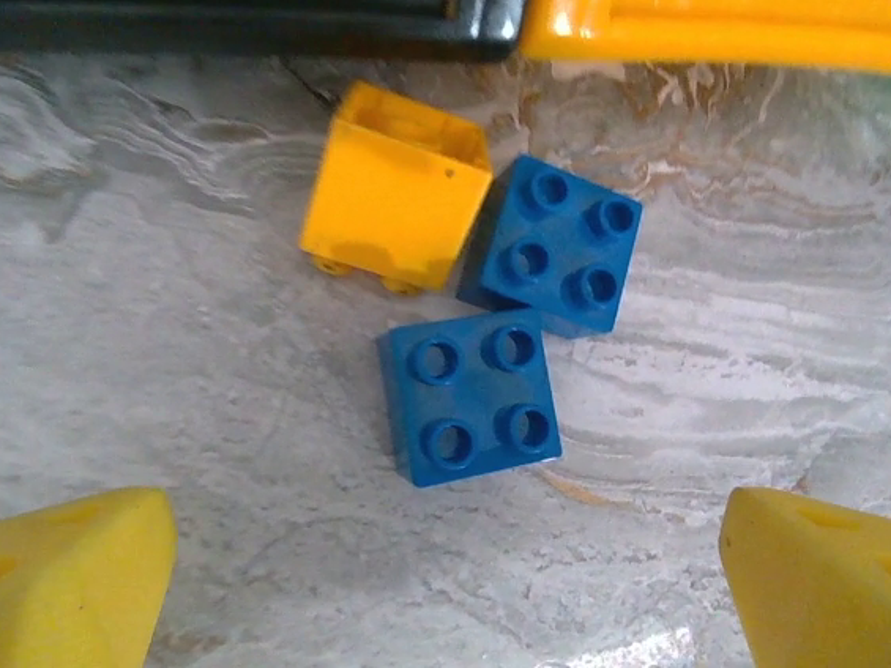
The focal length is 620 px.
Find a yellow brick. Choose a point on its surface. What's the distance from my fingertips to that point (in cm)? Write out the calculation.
Where the fingertips would meet: pixel (446, 523), depth ~ 9.3 cm
Yellow brick: pixel (395, 207), depth ~ 12.1 cm
Ahead = object depth - fingertip depth = 12.1 - 9.3 = 2.8 cm
Right of the fingertips ~ -1.0 cm
Down from the fingertips ~ -5.1 cm
Straight-line distance = sqrt(ahead**2 + right**2 + down**2) = sqrt(2.8**2 + (-1.0)**2 + (-5.1)**2) = 5.9 cm
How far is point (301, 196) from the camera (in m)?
0.141
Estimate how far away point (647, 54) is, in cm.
13.4
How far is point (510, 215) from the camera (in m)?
0.131
